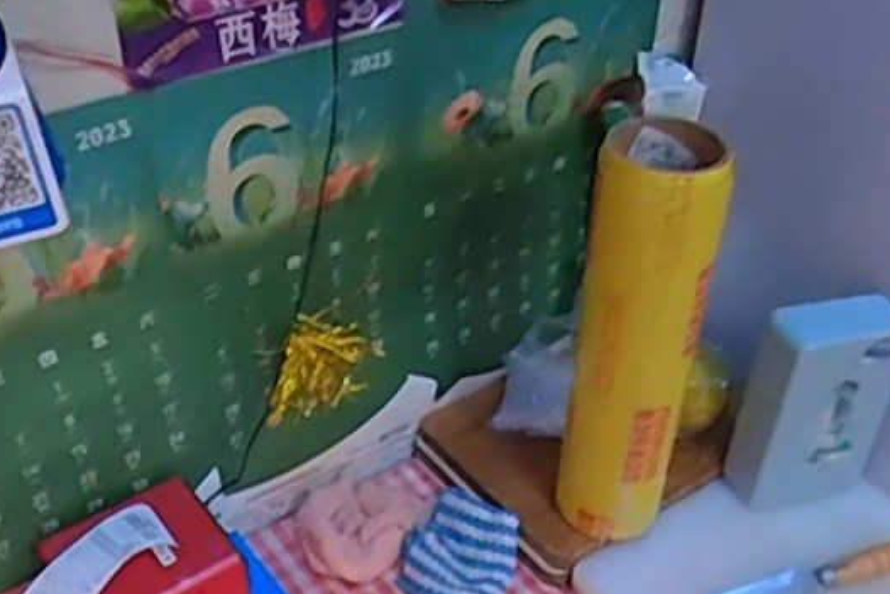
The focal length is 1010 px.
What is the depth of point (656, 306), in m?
0.751
